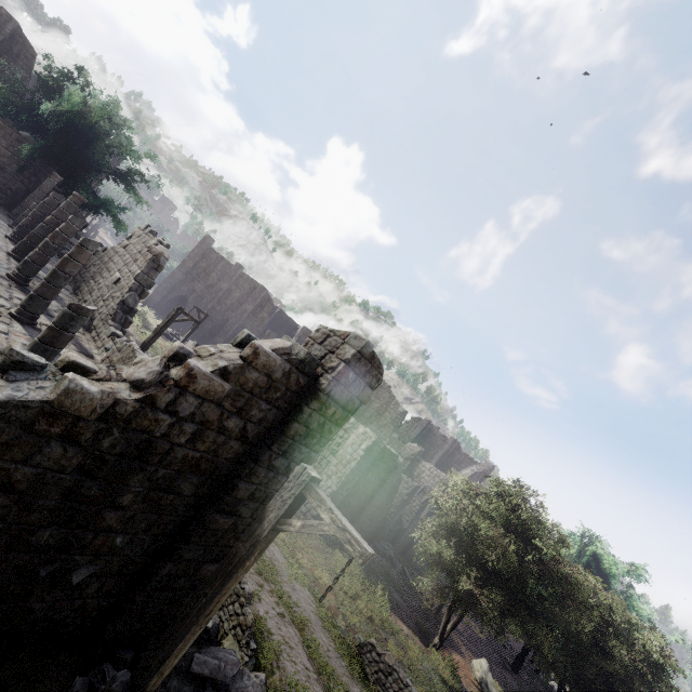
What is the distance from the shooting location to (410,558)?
114 feet

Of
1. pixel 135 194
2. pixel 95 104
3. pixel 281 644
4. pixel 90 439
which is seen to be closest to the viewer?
pixel 90 439

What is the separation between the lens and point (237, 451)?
6.30m

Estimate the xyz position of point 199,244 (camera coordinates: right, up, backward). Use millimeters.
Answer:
(-19041, 13139, -44969)

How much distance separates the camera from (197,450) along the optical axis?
5.71 meters

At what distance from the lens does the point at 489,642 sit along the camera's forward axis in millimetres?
29031

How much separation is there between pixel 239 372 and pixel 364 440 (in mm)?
14626

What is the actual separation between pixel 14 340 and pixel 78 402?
813 cm

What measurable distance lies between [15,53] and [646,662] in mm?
60312

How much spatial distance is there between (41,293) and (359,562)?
12509mm

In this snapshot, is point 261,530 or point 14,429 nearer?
point 14,429

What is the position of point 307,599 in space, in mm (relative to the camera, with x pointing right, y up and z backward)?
(-1314, -8679, -11844)

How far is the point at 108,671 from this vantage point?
5453 mm

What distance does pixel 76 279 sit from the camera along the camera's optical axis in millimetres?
17938

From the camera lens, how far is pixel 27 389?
3.98m

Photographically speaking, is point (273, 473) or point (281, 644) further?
point (281, 644)

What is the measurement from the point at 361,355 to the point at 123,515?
15.5 ft

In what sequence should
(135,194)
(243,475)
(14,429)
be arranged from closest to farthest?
(14,429) → (243,475) → (135,194)

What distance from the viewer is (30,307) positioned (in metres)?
10.8

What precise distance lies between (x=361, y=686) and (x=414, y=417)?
40.8 metres

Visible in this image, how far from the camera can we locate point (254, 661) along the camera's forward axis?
7.86 metres

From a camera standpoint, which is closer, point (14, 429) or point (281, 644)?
point (14, 429)

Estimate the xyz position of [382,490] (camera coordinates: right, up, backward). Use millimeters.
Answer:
(2334, -9302, -22297)
